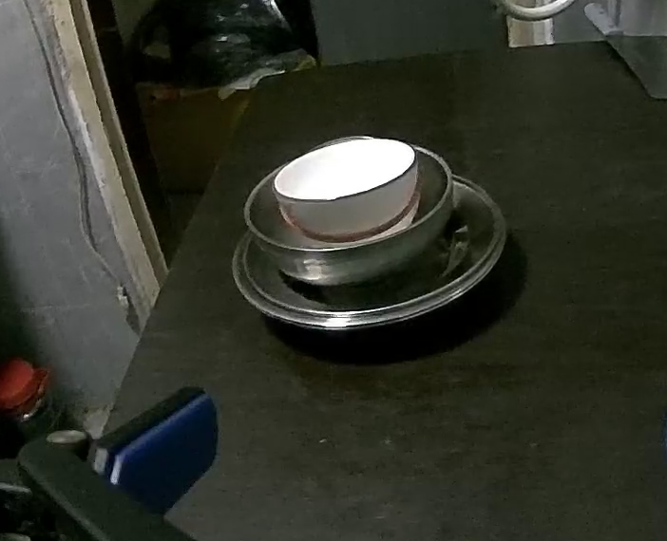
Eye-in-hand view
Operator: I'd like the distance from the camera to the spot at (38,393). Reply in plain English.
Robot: The camera is 131.3 cm from the spot at (38,393).
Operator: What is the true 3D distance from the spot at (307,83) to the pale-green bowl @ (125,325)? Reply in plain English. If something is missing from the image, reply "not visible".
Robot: not visible
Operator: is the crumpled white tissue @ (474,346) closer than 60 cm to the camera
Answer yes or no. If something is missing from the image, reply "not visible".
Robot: not visible
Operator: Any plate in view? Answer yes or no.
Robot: Yes
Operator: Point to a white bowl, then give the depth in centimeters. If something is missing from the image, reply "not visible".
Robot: (353,186), 39.5 cm
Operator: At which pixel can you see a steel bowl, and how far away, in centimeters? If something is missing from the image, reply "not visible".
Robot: (339,254), 38.8 cm
